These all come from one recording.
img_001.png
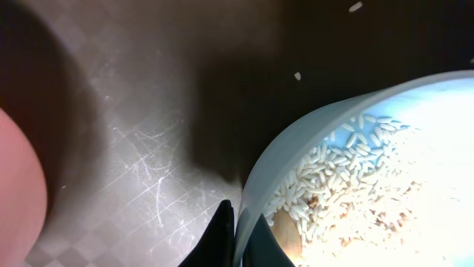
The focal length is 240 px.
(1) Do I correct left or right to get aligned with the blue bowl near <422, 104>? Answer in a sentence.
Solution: I'm going with right.
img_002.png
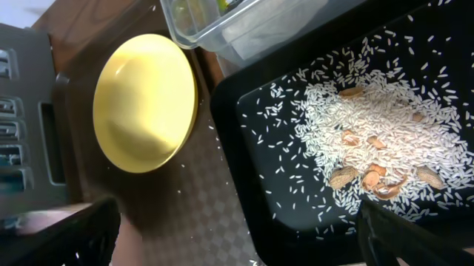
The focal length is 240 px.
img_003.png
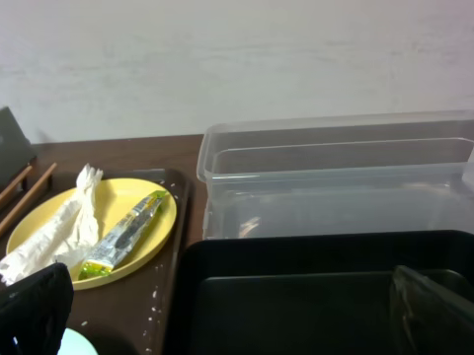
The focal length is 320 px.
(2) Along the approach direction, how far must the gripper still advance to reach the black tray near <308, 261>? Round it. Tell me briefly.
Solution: Roughly 17 cm ahead of the tips.
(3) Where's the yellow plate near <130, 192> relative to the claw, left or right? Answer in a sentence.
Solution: I'm going with left.
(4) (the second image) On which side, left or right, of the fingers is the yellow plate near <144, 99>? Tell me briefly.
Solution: The yellow plate near <144, 99>? left.
